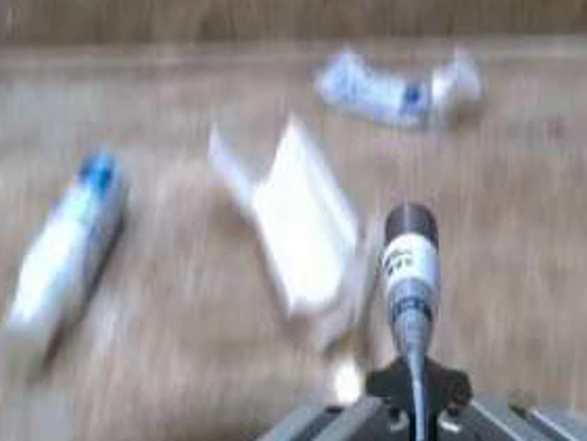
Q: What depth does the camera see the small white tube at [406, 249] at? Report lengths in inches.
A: Roughly 9.4 in.
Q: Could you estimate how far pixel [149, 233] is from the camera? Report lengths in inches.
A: Roughly 20.1 in.
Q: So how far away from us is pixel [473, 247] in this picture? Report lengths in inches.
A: Roughly 17.1 in.
